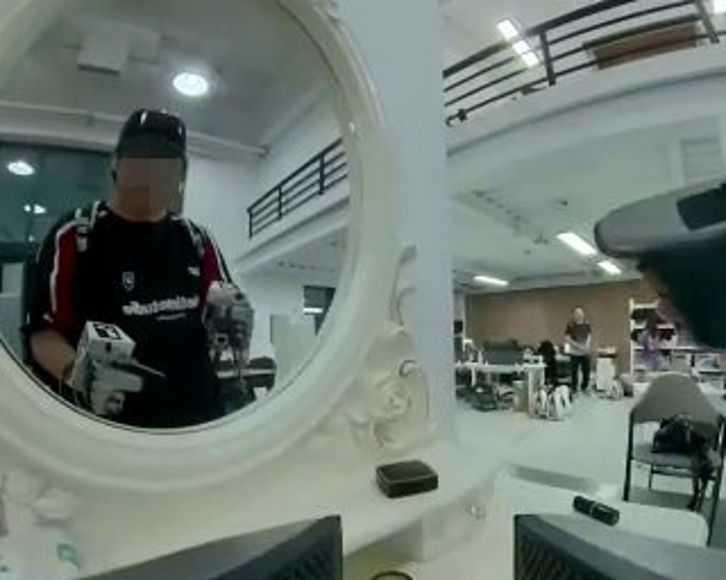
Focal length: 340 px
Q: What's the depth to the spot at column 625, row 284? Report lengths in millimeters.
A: 4174 millimeters or so.
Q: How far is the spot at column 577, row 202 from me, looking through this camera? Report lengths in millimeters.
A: The depth is 3470 millimeters.
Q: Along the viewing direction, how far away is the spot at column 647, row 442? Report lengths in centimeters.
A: It's about 121.6 centimeters away.
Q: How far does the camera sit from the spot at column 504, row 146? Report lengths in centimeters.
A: Roughly 253.7 centimeters.
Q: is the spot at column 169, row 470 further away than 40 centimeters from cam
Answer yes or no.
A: No.
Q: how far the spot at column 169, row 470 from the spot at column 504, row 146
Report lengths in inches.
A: Estimated: 114.8 inches.
